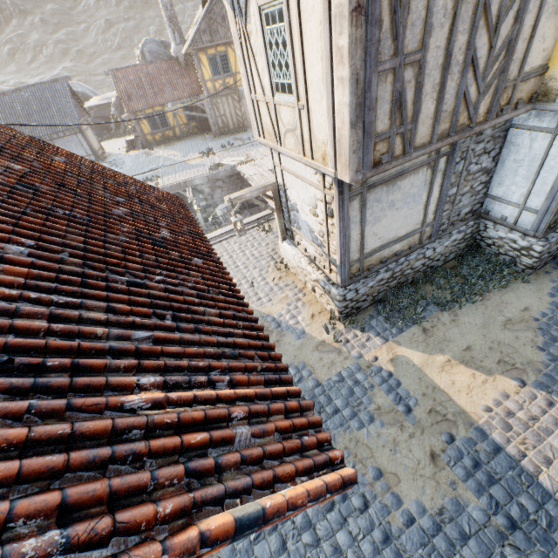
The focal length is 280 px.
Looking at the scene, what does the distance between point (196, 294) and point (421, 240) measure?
6285 millimetres

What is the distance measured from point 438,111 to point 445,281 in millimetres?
4885

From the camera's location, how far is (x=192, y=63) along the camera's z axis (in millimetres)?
23906

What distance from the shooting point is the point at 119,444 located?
1793 millimetres

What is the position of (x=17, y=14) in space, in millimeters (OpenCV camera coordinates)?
(-66204, -66865, 70500)

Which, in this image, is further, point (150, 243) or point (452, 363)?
point (452, 363)

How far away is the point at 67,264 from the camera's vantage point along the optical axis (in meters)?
3.05

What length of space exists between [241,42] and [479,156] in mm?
6046

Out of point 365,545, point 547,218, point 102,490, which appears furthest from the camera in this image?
point 547,218

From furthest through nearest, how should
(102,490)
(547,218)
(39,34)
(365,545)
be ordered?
(39,34) → (547,218) → (365,545) → (102,490)

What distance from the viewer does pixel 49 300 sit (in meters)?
2.47

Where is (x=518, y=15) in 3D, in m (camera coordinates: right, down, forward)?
(3.70, -4.08, 4.31)

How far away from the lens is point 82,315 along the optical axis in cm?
251

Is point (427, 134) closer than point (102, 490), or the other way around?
point (102, 490)

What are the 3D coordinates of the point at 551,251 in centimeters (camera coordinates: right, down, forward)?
(717, -72, 734)

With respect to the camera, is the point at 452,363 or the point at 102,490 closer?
the point at 102,490

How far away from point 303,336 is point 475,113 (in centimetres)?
586

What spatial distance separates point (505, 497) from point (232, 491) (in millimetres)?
5140

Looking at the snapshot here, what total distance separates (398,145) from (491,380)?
5.10 meters

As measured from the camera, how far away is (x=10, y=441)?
1521 mm

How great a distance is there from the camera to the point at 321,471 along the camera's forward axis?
8.06 ft

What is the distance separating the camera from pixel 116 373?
88.7 inches

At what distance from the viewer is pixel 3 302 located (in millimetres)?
2266
